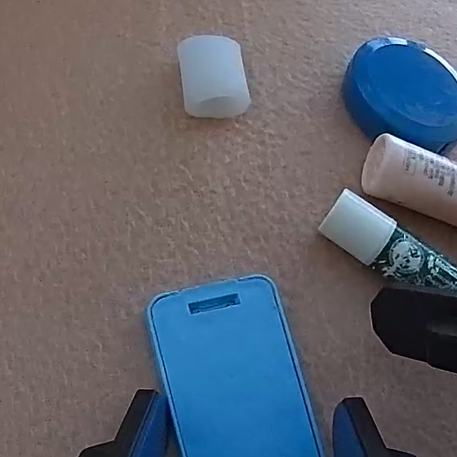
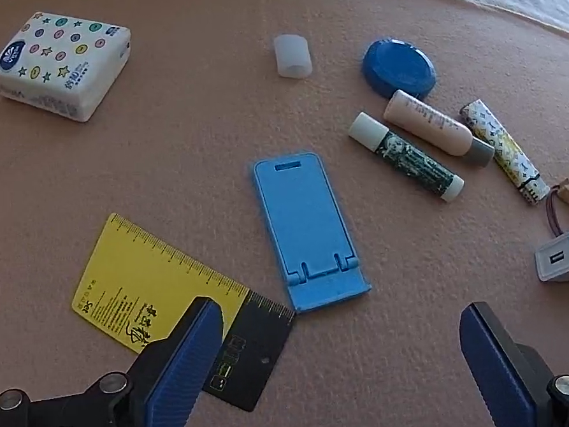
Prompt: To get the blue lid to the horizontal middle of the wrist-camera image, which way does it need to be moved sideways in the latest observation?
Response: left

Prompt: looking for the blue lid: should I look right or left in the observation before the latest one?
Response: right

